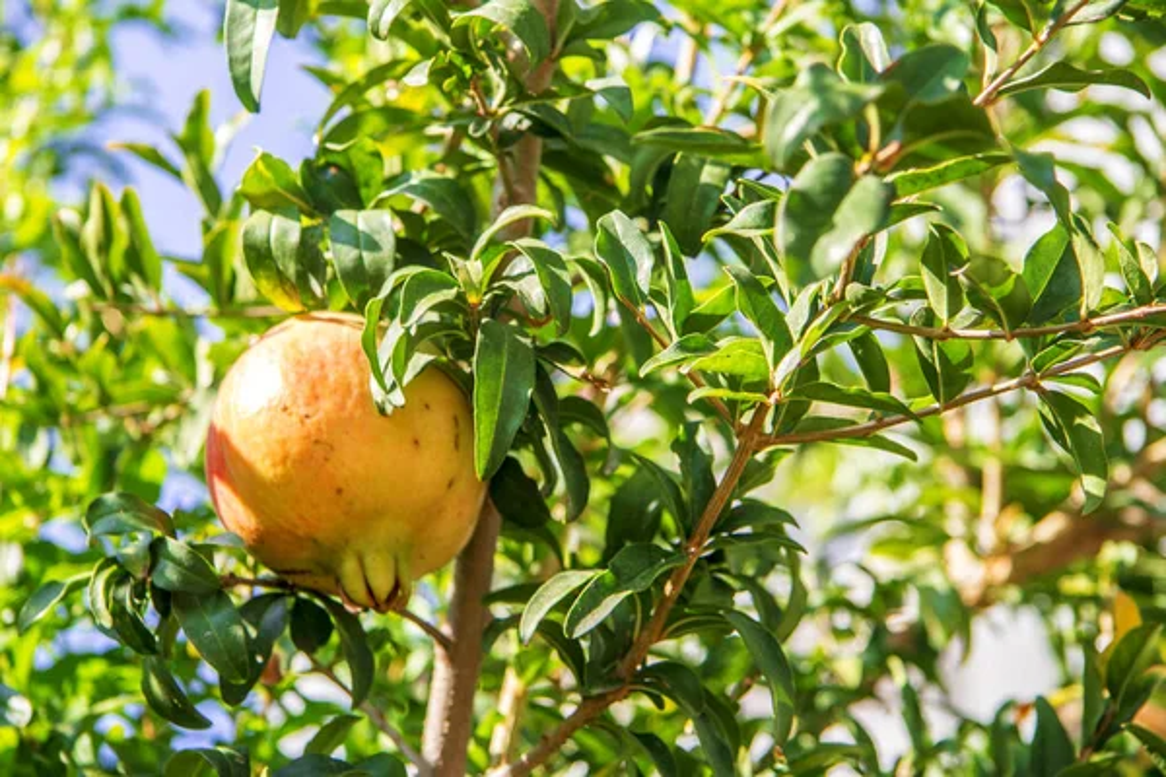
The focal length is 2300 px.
Please tell me how long the green leaf at (500, 393) is.
A. 0.2 inches
B. 0.4 inches
C. 0.8 inches
D. 1.8 inches
Answer: D.
Teleop here, how wide is the green leaf at (500, 393) so I can set the jaws?
A. 2.9 inches
B. 0.6 inches
C. 1.4 inches
D. 6.3 inches
Answer: B.
Would a 7 inches slot accommodate the unripe fruit on branch at (339, 465) widthwise?
A. No
B. Yes
Answer: B.
